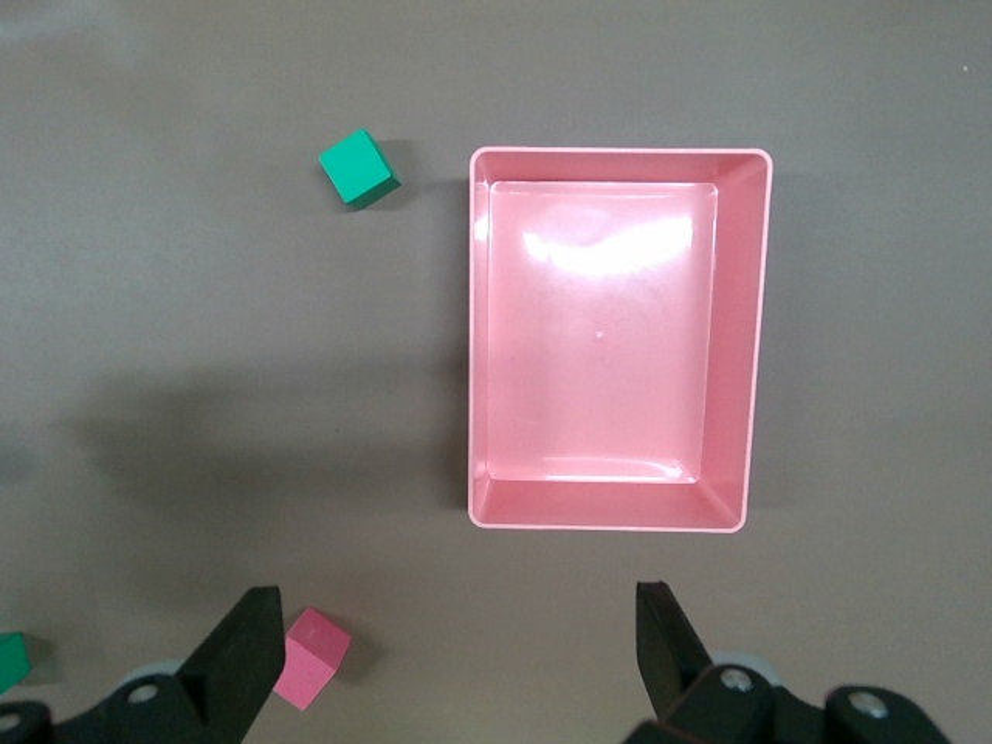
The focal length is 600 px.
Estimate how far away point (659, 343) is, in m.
0.593
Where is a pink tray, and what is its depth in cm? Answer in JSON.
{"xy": [617, 259], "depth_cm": 58.2}
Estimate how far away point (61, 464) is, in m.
0.641
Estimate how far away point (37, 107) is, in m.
0.584
